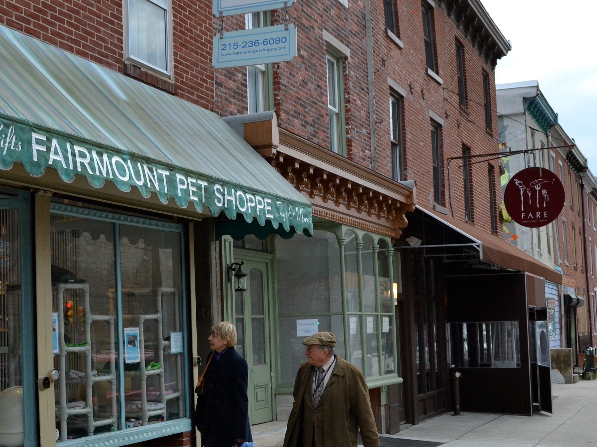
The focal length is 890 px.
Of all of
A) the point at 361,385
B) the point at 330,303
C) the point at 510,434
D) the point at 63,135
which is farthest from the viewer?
the point at 510,434

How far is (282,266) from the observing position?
1307 cm

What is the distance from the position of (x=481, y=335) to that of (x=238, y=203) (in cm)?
1221

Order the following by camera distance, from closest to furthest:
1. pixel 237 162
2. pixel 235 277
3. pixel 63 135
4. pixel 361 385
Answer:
pixel 63 135 < pixel 361 385 < pixel 237 162 < pixel 235 277

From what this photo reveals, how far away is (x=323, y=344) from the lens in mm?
7538

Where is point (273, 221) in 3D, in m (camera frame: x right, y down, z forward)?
(-0.24, -0.02, 8.72)

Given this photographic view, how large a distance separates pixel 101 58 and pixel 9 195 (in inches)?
80.7

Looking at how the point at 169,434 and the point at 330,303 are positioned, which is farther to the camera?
the point at 330,303

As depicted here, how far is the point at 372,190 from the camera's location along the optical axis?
13.5 meters

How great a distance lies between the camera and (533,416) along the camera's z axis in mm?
18025

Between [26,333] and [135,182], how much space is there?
1.59 m

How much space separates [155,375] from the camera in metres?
8.61

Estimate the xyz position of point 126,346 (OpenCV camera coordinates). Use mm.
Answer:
(-1580, 1140, 8210)

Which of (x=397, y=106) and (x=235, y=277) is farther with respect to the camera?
(x=397, y=106)

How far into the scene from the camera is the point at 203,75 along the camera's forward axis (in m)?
10.3

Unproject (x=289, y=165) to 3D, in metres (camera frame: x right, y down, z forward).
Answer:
(-0.10, -0.71, 10.98)

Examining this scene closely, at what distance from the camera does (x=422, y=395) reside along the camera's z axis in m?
17.0

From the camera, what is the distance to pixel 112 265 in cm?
810

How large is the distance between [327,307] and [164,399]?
4588 mm

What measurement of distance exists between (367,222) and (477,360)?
666 cm

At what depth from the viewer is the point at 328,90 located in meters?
14.6

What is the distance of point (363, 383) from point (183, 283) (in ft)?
8.25

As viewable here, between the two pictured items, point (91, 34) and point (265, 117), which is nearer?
point (91, 34)
